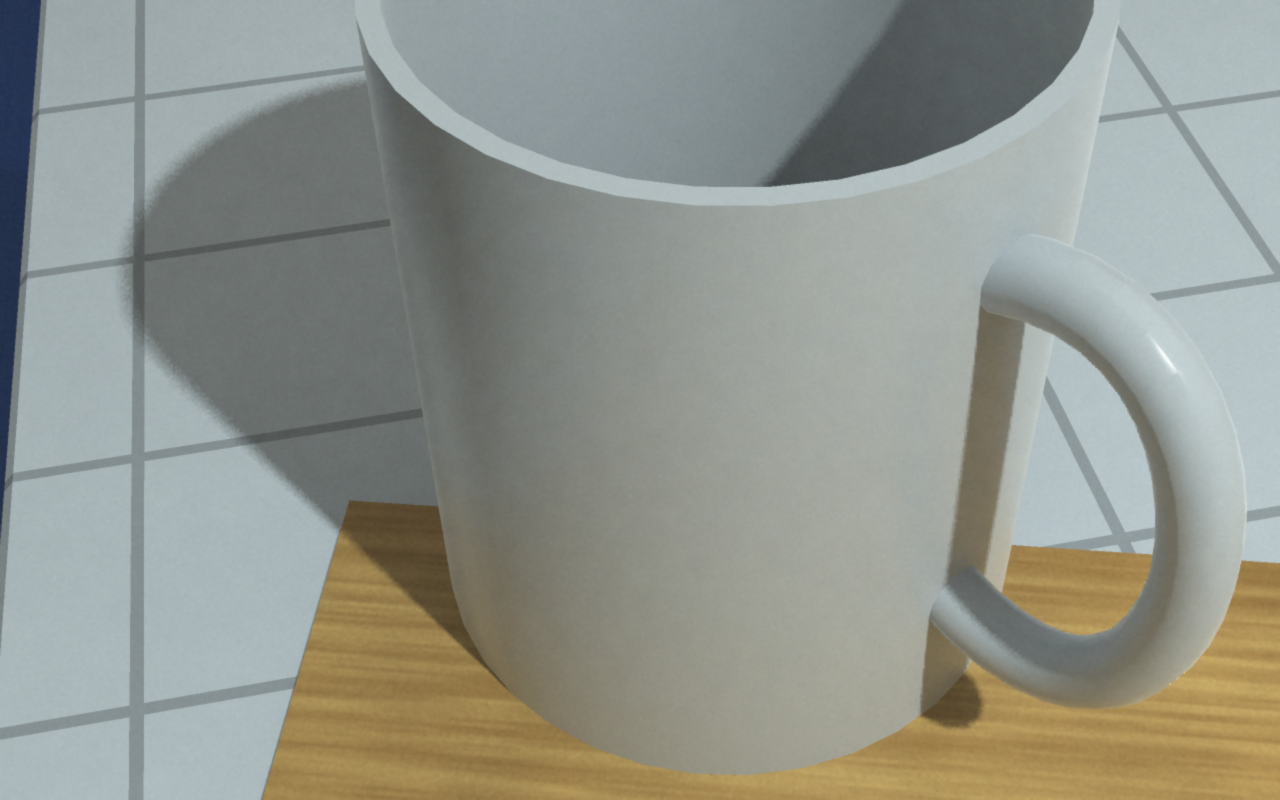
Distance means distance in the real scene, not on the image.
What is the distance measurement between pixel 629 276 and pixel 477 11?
0.240ft

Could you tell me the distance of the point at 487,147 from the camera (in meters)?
0.187

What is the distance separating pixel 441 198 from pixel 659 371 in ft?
0.104

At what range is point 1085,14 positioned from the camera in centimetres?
21.2

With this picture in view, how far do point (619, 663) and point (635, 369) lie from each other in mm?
60

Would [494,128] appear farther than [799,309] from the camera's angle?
Yes

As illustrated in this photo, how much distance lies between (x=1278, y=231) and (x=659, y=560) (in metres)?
0.177

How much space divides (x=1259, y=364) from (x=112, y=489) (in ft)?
0.672

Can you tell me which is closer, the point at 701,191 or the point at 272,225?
the point at 701,191

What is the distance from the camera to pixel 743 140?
0.284m

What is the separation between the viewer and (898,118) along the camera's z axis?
269 mm

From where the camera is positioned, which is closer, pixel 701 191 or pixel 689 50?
pixel 701 191

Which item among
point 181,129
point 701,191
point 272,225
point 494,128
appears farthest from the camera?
point 181,129

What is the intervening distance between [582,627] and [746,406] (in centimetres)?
5.4

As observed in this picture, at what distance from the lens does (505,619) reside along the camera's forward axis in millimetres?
254

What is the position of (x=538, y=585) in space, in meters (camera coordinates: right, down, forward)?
(-0.014, 0.026, 0.240)

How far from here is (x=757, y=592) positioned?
226 mm

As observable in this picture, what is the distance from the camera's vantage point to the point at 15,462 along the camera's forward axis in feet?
1.005

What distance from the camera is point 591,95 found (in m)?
0.271

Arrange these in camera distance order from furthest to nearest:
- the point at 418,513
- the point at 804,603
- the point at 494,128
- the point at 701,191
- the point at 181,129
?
the point at 181,129 > the point at 418,513 > the point at 494,128 > the point at 804,603 > the point at 701,191

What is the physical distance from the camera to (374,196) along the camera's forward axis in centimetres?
35.4

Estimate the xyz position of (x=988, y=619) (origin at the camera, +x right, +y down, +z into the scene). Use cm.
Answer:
(4.8, 3.0, 24.0)

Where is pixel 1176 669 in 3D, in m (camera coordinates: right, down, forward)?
(0.065, 0.033, 0.213)
